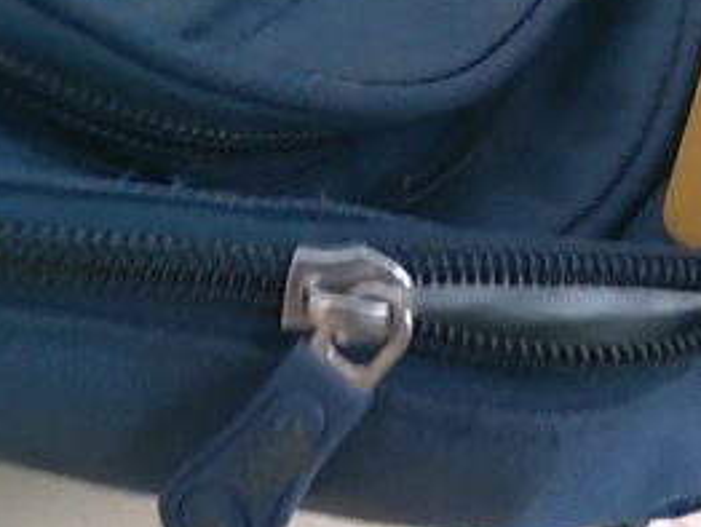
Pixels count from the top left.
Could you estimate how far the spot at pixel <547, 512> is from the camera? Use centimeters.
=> 12.2 centimeters from the camera.
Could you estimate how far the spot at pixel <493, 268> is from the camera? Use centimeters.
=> 11.0 centimeters from the camera.
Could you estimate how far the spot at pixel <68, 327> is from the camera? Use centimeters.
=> 10.8 centimeters from the camera.
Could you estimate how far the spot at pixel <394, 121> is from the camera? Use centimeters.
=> 14.5 centimeters from the camera.
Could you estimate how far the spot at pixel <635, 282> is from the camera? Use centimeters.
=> 11.5 centimeters from the camera.
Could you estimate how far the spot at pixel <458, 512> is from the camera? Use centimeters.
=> 12.0 centimeters from the camera.
